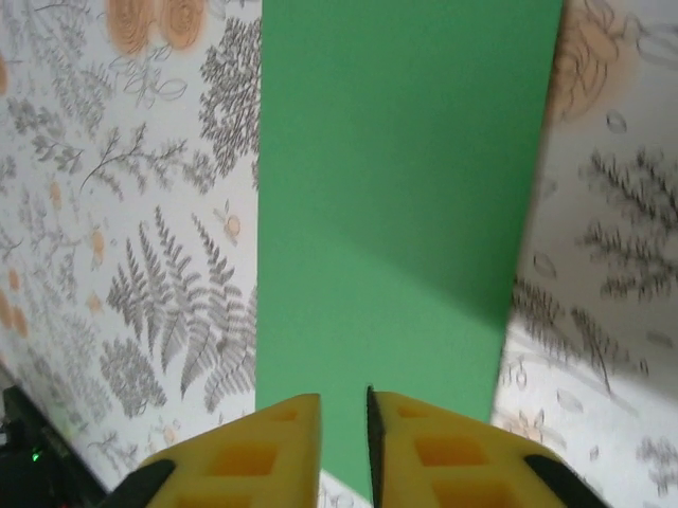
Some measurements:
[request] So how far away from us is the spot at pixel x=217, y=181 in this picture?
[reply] 17.4 cm
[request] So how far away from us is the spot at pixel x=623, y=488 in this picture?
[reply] 10.5 cm
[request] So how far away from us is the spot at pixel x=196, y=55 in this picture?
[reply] 16.9 cm
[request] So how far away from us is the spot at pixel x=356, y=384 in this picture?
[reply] 15.0 cm
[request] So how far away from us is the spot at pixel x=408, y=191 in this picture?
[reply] 12.5 cm
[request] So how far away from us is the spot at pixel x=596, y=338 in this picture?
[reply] 10.2 cm
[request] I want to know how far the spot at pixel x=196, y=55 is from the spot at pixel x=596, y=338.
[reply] 17.4 cm
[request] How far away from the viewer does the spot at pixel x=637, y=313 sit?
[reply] 9.6 cm
